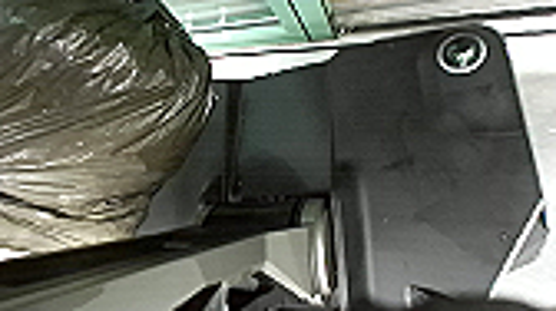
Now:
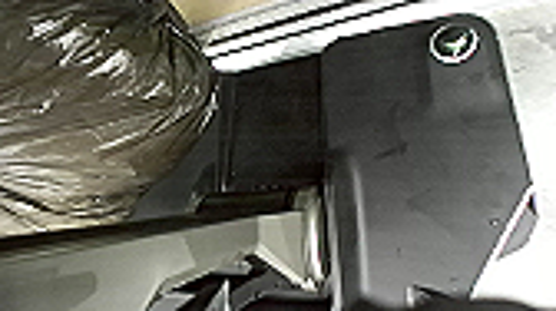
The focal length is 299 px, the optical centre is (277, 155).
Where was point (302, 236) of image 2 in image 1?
[309, 252]
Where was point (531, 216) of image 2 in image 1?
[540, 230]
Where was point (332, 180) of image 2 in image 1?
[339, 194]
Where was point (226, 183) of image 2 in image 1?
[233, 192]
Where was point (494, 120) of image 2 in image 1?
[504, 134]
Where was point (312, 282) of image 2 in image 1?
[319, 297]
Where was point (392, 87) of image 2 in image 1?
[398, 98]
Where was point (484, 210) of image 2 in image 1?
[494, 224]
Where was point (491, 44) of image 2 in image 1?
[500, 54]
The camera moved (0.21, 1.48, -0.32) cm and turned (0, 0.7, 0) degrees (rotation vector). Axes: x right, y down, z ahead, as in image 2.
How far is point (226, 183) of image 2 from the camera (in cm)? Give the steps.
Same point in image 1: (233, 192)
Lens distortion: small
Without the rotation = (233, 192) rotated by (0, -0.7, 0) degrees = (229, 192)
Disparity in y = 192 - 183 = 9 px, too small to triangulate
Depth ~ 46.7 cm
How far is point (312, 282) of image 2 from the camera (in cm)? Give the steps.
Same point in image 1: (319, 297)
Lens distortion: small
Without the rotation = (319, 297) rotated by (0, -0.7, 0) degrees = (315, 297)
Disparity in y = 297 - 282 = 15 px
Pixels from centre = 297 - 155 = 142 px
Depth = (focal length * move down - pixels from centre * move ahead) / disparity = (299 * 1.48 - 142 * (-0.32)) / 15 = (442.52 - (-45.44)) / 15 = 487.96 / 15 = 32.5 cm
